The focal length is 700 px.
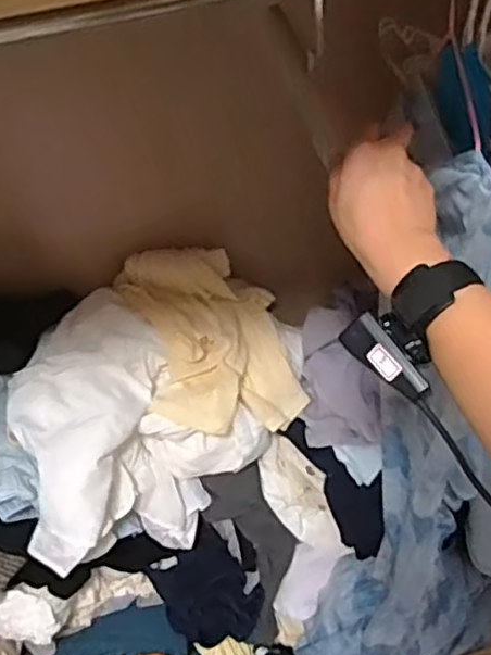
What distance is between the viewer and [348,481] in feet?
3.10

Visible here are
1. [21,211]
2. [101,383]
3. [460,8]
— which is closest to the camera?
[460,8]

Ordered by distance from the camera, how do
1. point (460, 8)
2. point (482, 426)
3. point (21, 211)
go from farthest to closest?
point (21, 211), point (460, 8), point (482, 426)

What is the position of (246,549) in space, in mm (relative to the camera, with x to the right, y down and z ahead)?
(1, 315, 992)

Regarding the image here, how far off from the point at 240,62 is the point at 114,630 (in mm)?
782

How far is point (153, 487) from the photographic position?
0.93 m

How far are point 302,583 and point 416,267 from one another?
66.1 cm

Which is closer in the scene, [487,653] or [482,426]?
[482,426]

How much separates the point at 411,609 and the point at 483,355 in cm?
50.5

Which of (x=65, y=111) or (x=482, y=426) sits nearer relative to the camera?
(x=482, y=426)

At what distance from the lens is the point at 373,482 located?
0.91 m

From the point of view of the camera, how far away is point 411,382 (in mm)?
459

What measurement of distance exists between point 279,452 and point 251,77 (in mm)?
508

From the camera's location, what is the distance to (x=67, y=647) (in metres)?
0.96

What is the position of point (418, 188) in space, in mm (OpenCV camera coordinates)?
(126, -101, 504)

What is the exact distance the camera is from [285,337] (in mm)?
1033

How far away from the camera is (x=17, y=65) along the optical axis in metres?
0.87

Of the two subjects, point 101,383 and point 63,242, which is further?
point 63,242

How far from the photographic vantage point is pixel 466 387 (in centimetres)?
41.7

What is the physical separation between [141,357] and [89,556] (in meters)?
0.25

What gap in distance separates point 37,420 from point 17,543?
152mm

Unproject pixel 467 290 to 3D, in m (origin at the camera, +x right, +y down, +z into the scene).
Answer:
(0.139, -0.023, 0.432)

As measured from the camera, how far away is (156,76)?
2.978 ft
